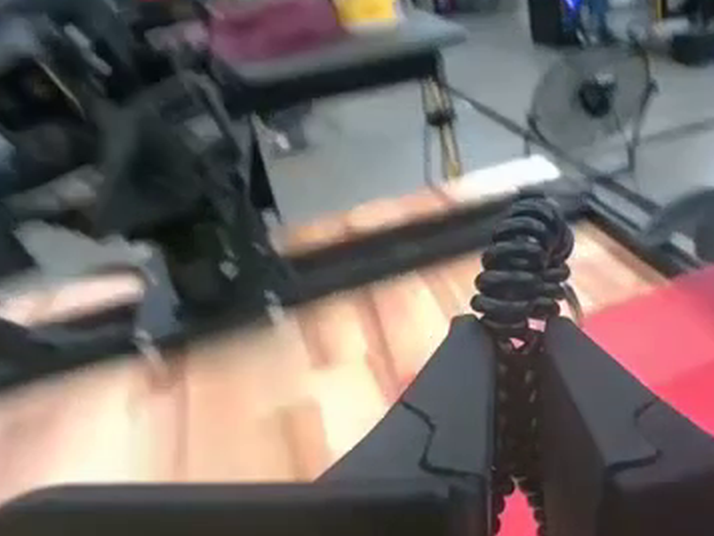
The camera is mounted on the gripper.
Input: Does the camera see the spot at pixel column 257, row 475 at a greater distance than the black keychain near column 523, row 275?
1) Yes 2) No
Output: 1)
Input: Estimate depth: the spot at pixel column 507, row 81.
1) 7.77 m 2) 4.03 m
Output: 2)
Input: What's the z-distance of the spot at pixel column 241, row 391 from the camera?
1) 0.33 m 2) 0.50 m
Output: 2)
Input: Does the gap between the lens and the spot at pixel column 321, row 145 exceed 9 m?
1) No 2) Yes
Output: 1)
